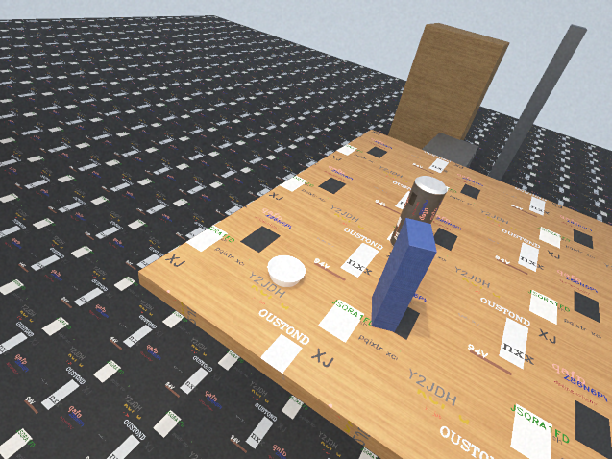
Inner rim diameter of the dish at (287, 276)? Approx. 54 mm.
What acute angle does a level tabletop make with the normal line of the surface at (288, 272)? Approx. 90 deg.
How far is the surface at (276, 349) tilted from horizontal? Approx. 0 deg.
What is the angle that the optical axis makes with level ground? Approx. 37 deg.
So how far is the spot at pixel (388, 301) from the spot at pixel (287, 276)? Approx. 155 mm.
